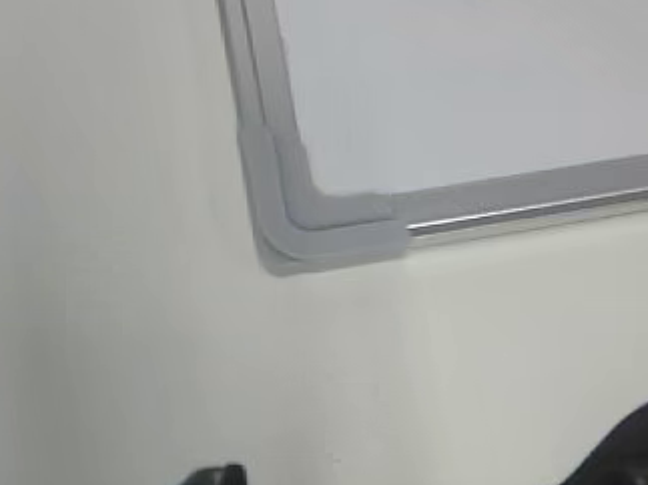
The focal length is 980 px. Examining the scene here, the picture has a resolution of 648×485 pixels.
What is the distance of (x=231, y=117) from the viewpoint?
33.9 centimetres

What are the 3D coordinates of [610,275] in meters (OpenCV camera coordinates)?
(0.097, 0.011, 0.327)

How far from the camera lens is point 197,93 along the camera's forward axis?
341mm

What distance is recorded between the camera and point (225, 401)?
0.312 metres

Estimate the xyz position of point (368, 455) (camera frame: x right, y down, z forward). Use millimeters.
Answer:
(14, 68, 309)

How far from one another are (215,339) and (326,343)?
0.035m

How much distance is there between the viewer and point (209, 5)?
0.350 metres

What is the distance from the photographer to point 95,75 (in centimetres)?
34.2

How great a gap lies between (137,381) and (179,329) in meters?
0.021

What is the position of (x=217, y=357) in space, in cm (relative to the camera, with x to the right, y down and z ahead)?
(-3.4, 3.7, 31.6)

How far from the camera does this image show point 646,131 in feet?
1.092

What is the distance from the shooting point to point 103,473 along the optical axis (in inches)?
12.04

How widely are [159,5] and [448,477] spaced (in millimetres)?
188

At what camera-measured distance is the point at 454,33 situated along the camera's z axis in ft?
1.121

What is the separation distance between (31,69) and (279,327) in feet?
0.398

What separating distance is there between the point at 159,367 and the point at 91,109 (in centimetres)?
9.1

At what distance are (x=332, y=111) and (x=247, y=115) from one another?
2.8 cm

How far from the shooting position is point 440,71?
33.8 cm
